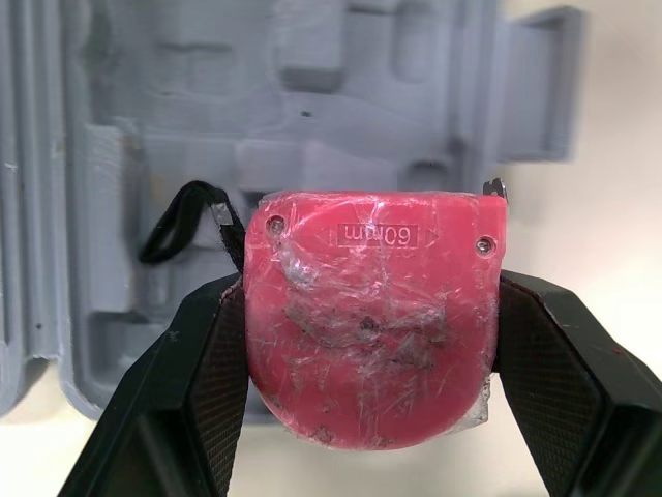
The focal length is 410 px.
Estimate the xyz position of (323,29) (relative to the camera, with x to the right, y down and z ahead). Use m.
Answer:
(-0.003, -0.064, 0.116)

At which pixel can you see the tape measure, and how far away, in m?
[372,343], 0.084 m

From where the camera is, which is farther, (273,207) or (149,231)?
(149,231)

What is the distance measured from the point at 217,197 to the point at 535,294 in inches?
3.36

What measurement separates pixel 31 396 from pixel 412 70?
0.152m

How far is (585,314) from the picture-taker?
0.072m

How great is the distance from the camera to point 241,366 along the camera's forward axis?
0.281 ft

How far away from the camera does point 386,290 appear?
8.4 cm

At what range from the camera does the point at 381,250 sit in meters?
0.084

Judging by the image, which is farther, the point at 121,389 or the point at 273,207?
the point at 273,207

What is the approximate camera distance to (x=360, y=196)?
0.280 feet

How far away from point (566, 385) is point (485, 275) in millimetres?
26

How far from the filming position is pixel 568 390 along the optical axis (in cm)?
6.4

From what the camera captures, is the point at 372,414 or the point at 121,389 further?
the point at 372,414

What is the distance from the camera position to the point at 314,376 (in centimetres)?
8.5

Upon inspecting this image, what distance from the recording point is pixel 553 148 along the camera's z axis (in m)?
0.105

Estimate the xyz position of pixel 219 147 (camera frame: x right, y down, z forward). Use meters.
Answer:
(-0.033, -0.030, 0.119)

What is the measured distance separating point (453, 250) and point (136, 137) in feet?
0.304
